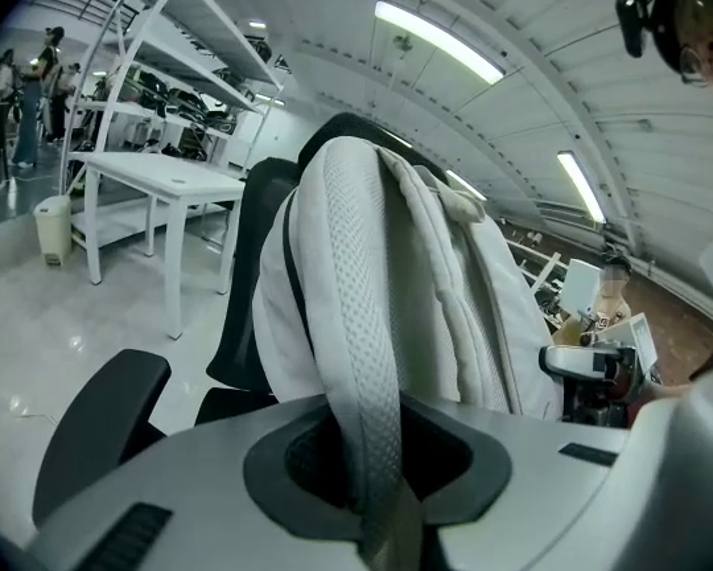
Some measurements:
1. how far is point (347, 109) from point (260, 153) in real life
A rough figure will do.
2.7 meters
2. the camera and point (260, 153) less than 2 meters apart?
No
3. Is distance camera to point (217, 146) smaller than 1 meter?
No
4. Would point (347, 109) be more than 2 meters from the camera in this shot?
Yes
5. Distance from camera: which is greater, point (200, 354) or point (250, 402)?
Point (200, 354)
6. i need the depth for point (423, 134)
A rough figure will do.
3.5 meters
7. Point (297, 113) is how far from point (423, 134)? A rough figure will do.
3.4 meters
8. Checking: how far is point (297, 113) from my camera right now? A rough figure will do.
4.3 meters
